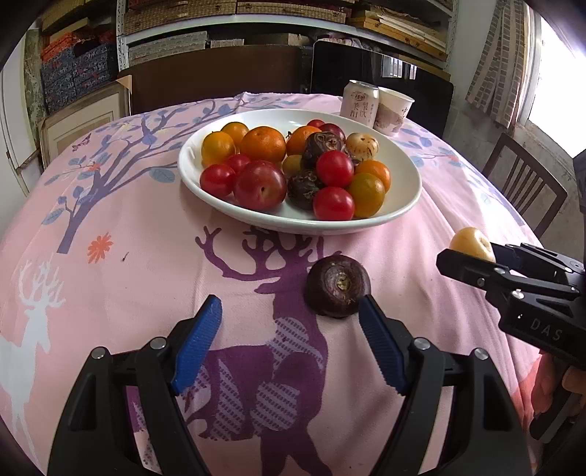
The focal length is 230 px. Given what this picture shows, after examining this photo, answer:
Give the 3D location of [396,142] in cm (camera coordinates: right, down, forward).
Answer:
(18.8, -17.4, 33.8)

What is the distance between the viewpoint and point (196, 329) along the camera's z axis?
0.281 ft

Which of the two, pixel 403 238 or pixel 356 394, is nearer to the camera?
pixel 356 394

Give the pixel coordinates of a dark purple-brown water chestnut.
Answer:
(338,286)

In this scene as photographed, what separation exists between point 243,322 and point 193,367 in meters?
0.054

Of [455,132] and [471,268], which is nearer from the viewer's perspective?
[471,268]

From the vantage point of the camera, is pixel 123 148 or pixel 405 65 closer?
pixel 123 148

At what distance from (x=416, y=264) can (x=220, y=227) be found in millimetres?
167

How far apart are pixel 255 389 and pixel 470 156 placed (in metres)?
1.689

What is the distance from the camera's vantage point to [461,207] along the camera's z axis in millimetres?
228

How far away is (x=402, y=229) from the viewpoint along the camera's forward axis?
0.195m

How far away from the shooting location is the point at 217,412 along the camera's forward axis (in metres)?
0.091

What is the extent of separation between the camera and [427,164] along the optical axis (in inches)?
11.59

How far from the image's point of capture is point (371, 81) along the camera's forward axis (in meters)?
1.934

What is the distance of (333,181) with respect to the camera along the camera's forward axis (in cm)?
16.3

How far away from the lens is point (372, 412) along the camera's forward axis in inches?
3.75

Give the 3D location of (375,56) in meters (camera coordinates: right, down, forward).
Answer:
(0.969, -2.073, 1.756)

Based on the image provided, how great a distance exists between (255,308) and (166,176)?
0.184m
